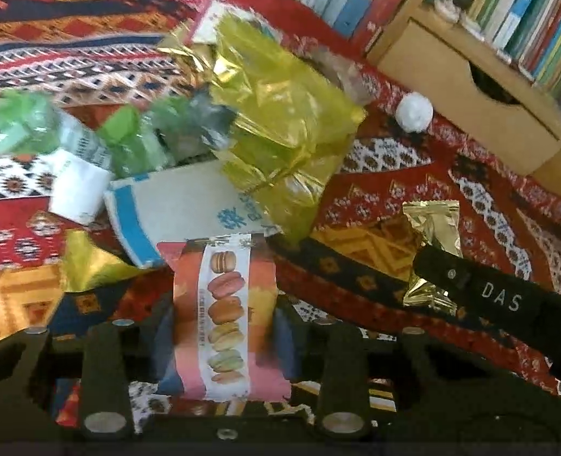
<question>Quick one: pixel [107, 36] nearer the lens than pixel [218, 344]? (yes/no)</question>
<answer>no</answer>
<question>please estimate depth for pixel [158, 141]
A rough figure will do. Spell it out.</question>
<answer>twenty-three centimetres</answer>
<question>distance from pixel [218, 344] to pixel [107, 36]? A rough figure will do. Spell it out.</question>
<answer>twenty-eight centimetres</answer>
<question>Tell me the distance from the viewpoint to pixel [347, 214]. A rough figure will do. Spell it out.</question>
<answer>thirty-one centimetres</answer>
